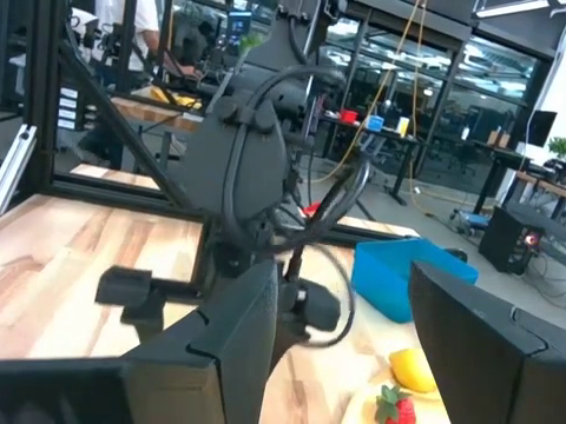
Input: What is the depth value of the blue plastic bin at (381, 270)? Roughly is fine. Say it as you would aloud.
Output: five hundred thirty-seven millimetres
